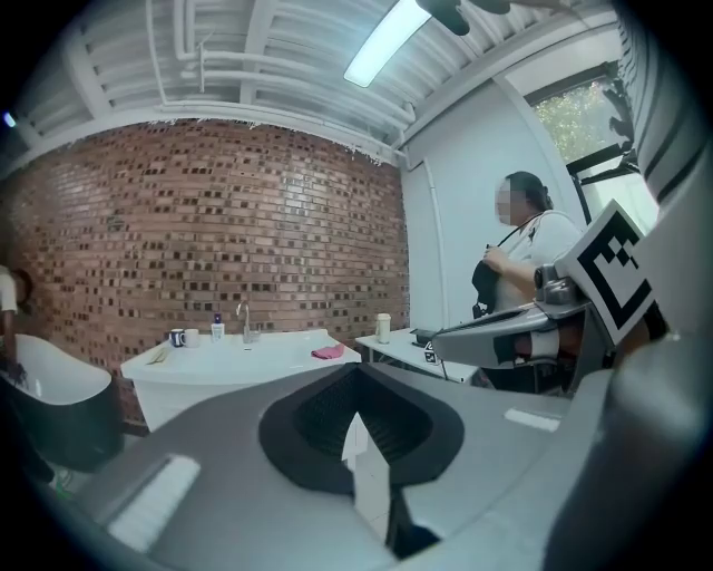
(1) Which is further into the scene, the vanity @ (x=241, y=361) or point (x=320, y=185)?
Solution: point (x=320, y=185)
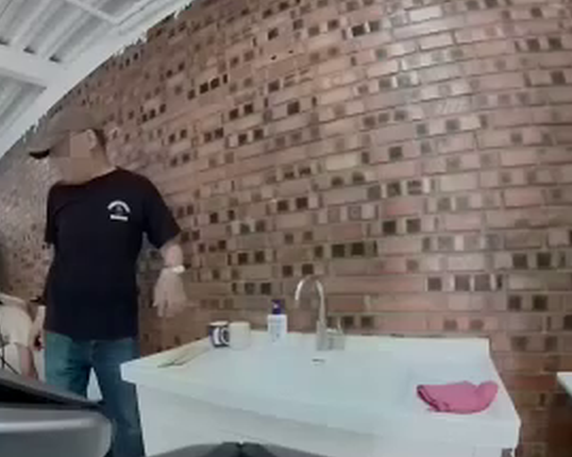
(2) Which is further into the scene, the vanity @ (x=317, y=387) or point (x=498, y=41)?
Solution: point (x=498, y=41)
